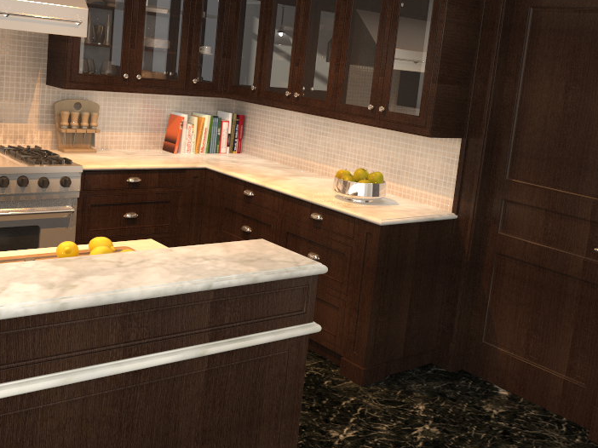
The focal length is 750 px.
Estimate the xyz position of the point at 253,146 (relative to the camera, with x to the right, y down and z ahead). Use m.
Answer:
(-0.35, -0.60, 5.73)

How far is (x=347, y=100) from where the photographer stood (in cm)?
447

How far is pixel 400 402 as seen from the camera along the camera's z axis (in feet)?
12.9

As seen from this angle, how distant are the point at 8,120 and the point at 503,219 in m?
3.14

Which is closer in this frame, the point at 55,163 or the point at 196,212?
the point at 55,163

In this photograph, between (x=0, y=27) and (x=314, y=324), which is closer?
(x=314, y=324)

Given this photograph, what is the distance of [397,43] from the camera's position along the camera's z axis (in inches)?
163

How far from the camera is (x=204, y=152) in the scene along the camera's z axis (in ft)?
18.4

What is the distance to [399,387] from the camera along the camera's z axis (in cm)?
409

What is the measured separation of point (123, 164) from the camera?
4746mm

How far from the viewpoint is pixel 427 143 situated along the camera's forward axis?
4.40 metres

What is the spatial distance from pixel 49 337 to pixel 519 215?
2908 mm

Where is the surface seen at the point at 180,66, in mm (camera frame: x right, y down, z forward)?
(-824, -1096, 5181)

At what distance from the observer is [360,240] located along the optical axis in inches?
158

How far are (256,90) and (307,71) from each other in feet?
1.79

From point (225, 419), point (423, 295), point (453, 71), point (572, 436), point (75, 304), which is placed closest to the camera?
point (75, 304)

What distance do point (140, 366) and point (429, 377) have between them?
265cm

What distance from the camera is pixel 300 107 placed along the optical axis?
481 cm

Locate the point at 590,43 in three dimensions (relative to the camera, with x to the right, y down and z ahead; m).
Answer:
(1.45, -0.90, 3.66)

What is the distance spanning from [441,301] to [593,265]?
3.08 ft

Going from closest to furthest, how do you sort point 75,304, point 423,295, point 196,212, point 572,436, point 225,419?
point 75,304
point 225,419
point 572,436
point 423,295
point 196,212

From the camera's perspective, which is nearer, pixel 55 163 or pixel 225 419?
pixel 225 419

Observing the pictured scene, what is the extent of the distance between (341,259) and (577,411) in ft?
4.72
